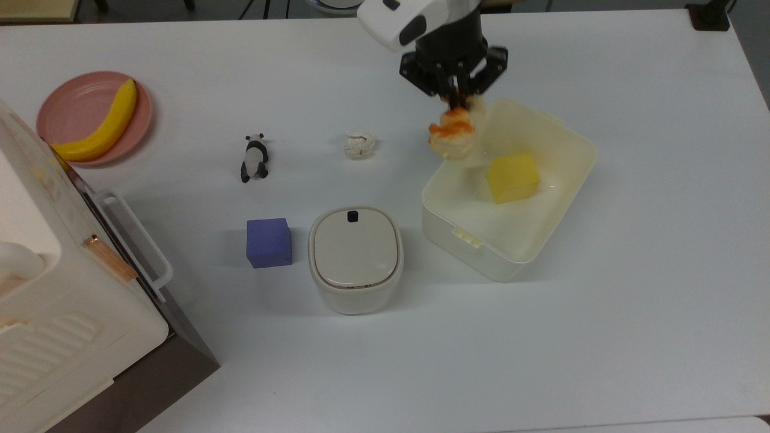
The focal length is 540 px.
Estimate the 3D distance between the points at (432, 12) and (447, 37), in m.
0.048
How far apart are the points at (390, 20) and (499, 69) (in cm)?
16.6
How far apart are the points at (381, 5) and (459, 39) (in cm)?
9.2
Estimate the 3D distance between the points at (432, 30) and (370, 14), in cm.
6.8
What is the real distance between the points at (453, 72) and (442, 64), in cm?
2.4
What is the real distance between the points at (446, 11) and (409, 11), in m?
0.037
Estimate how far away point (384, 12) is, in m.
0.524
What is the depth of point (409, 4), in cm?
51.2
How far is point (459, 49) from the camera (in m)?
0.577
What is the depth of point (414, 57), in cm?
63.7
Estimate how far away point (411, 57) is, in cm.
64.1
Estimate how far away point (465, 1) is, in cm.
52.1
